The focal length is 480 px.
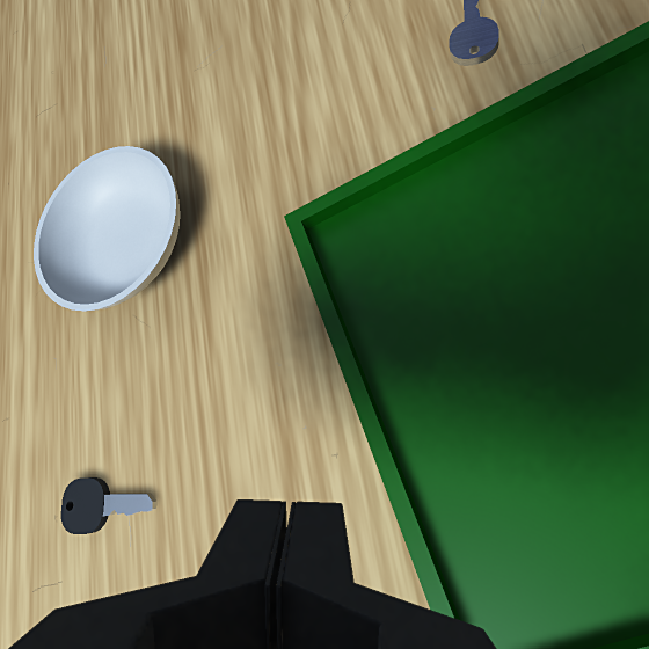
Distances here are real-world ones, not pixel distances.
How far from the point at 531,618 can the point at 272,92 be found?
0.231 m

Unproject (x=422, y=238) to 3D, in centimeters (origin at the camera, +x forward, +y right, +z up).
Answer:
(18.1, 3.7, 3.3)

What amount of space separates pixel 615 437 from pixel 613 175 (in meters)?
0.088

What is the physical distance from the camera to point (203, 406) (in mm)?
199

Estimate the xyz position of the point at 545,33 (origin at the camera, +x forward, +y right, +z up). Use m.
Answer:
(0.188, 0.087, 0.114)

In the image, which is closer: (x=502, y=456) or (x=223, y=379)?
(x=502, y=456)

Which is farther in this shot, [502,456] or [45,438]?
[45,438]

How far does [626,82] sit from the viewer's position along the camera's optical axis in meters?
0.169

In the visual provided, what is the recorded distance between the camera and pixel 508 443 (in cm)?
15.4

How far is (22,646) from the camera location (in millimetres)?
62

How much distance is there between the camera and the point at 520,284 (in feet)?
0.541

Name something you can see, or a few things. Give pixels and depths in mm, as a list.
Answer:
- bowl [107, 230]: 236 mm
- tray [509, 350]: 161 mm
- key [97, 504]: 200 mm

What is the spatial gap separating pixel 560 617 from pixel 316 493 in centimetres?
8.3

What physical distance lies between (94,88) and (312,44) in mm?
133

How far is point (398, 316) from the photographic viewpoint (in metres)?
0.177

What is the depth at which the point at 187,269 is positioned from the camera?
0.719 ft

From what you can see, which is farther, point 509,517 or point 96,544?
point 96,544

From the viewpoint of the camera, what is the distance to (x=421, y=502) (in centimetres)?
15.9
